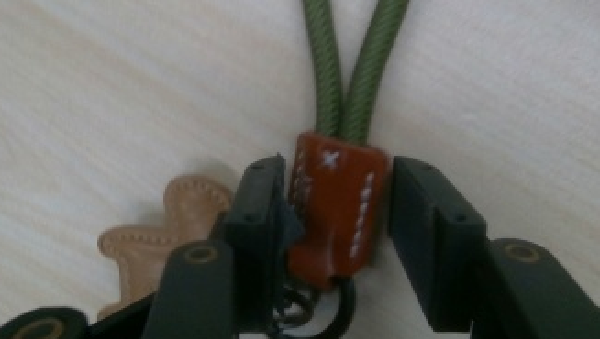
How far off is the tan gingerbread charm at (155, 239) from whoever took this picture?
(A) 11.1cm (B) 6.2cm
A
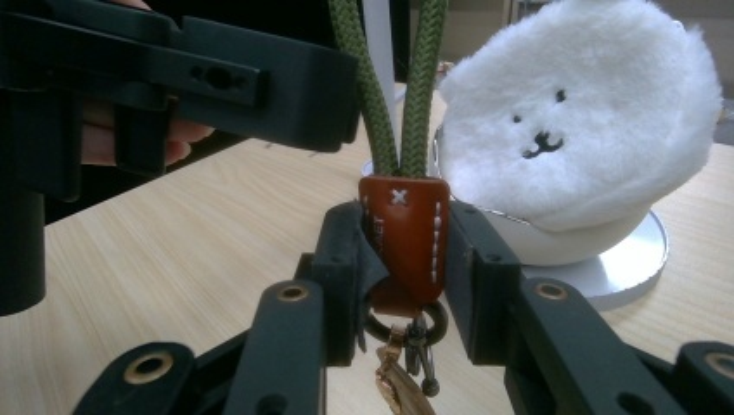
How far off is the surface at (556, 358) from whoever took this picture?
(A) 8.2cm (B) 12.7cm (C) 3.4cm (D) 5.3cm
D
